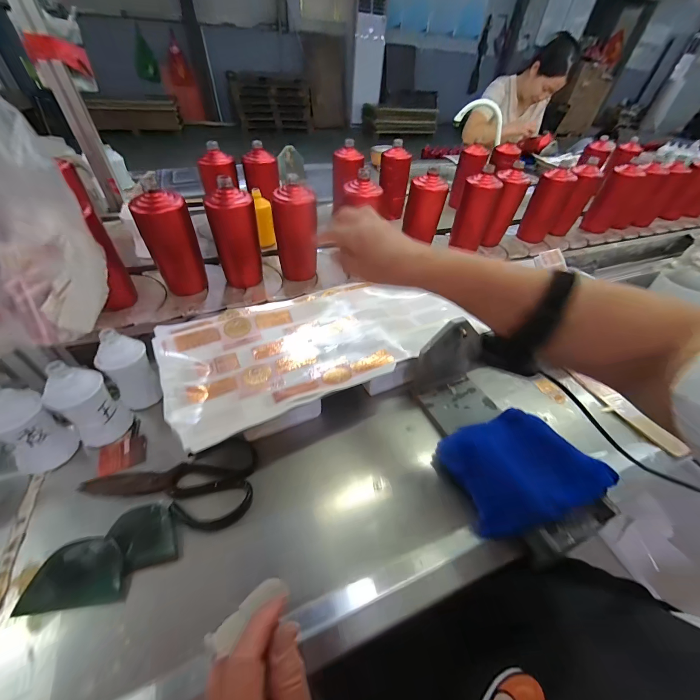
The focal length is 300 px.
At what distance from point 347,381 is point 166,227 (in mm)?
405

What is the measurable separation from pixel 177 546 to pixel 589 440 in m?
0.537

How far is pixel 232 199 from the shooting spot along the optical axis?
1.722 feet

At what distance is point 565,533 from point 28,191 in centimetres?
61.7

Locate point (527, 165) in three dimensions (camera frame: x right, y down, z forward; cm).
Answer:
(86.2, -89.3, 145.0)

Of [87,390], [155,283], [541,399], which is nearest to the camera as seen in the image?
[87,390]

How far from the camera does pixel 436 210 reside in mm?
673

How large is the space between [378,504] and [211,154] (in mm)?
820

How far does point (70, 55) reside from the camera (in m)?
0.649

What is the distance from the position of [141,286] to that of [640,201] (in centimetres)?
136.8

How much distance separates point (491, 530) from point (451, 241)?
67.2 centimetres

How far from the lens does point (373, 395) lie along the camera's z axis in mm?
465

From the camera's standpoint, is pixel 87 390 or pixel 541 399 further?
pixel 541 399

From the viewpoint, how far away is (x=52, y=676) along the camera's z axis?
0.803 ft

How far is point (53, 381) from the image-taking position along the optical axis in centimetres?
34.0

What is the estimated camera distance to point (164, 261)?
0.539 m

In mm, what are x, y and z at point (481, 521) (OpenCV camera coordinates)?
(147, 192, 335)

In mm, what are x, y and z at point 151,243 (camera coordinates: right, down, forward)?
(-340, -183, 514)

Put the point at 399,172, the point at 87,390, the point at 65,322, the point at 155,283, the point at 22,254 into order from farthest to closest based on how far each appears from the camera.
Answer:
the point at 399,172
the point at 155,283
the point at 87,390
the point at 65,322
the point at 22,254

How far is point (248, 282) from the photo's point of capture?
621mm

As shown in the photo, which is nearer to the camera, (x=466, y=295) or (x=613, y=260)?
(x=466, y=295)

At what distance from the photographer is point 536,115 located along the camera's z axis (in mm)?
1467

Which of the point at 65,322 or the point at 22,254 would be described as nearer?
the point at 22,254
